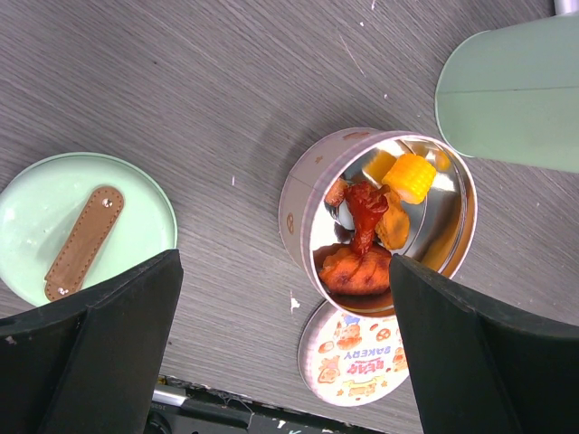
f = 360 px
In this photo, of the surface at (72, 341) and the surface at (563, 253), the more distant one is the surface at (563, 253).
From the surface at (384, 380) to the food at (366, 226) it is 18.1 centimetres.
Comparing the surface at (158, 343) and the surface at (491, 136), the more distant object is the surface at (491, 136).
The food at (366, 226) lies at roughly 26.3 centimetres from the camera.
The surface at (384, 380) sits 35.0 centimetres from the camera.
